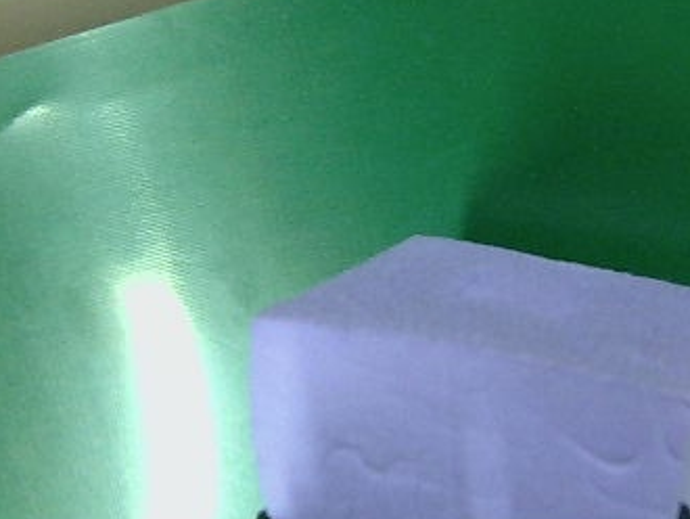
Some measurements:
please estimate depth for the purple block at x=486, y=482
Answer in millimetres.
It's about 131mm away.
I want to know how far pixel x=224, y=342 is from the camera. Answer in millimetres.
About 216mm from the camera.
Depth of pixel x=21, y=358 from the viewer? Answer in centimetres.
It's 23.3cm away.
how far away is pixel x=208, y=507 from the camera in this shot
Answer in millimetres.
About 224mm.
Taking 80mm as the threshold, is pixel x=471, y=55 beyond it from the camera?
Yes
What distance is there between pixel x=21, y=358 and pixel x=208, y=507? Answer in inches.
Just about 2.2in.
